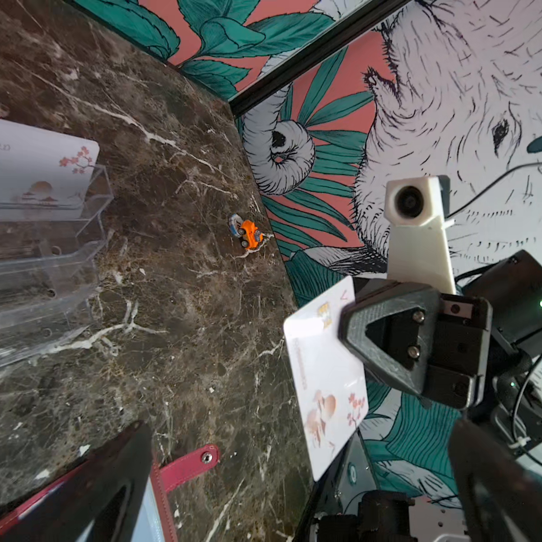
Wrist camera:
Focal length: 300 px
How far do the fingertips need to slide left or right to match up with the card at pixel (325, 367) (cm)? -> Right by 1.4 centimetres
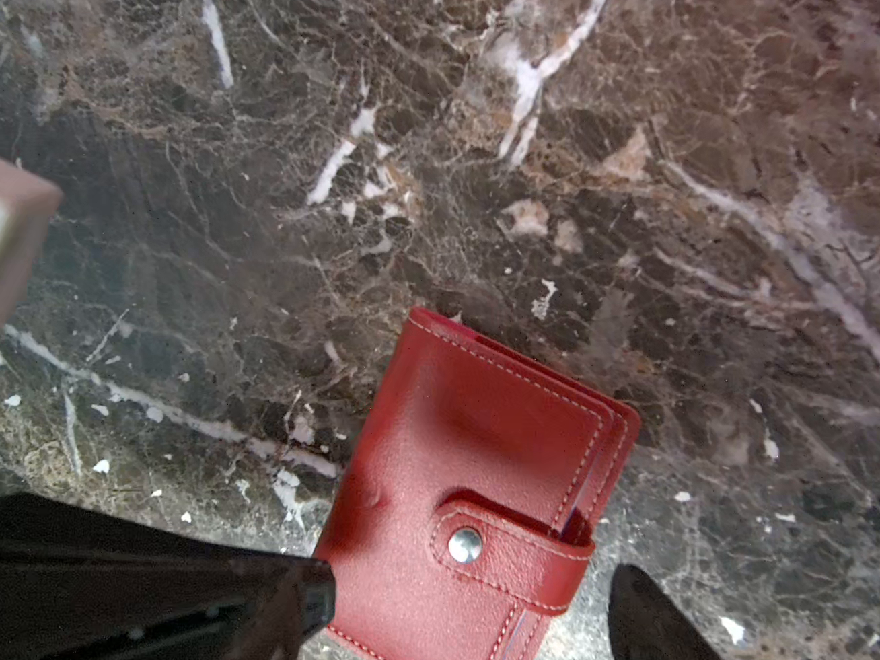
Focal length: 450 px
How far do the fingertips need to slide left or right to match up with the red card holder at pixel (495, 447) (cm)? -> Right by 1.2 centimetres
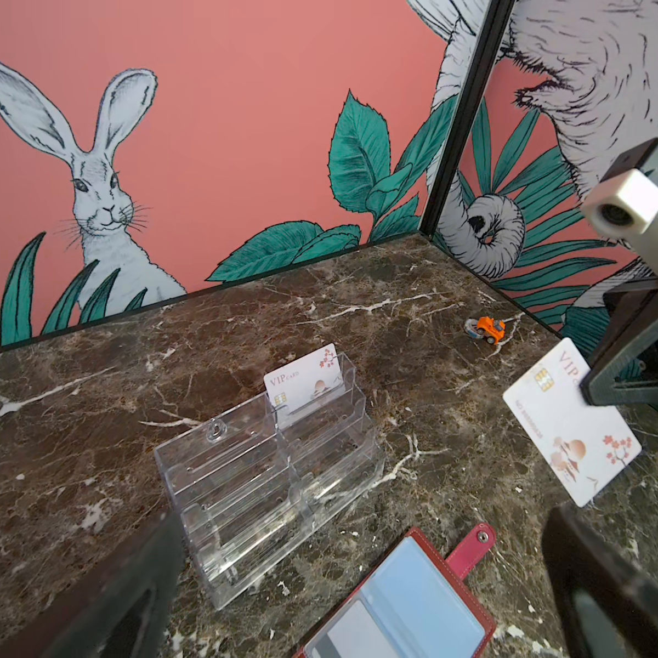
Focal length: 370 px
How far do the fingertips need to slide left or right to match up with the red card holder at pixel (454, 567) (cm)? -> Right by 9.4 centimetres
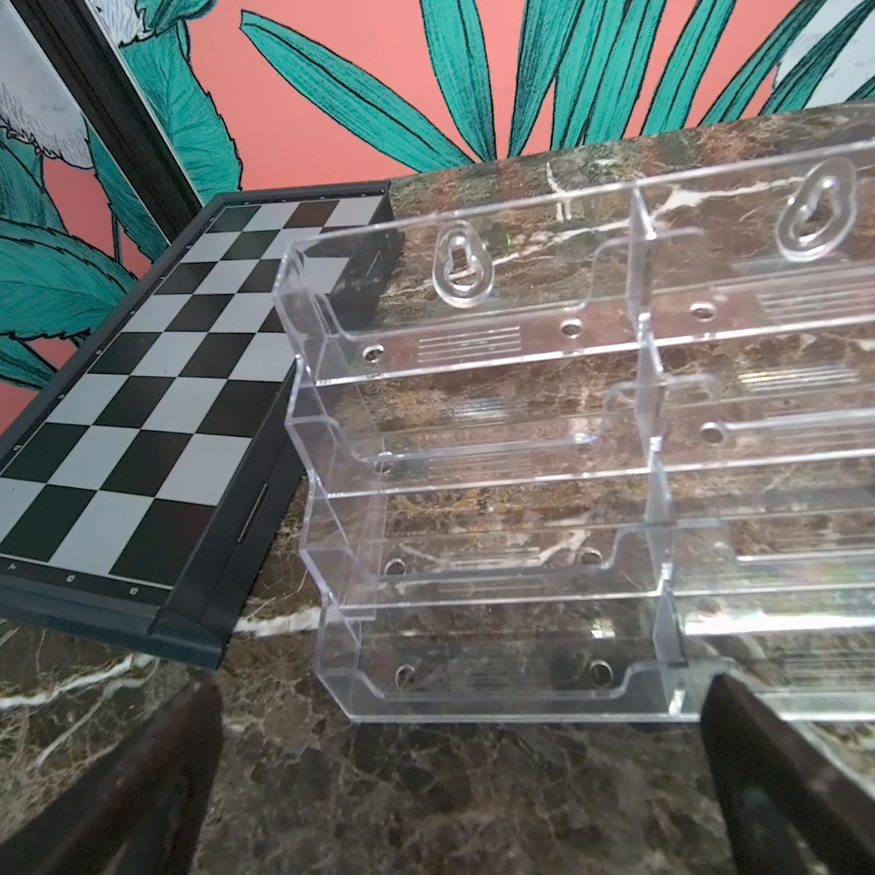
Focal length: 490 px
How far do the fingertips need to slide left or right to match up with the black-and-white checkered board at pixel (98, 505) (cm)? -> Left by 13.2 centimetres
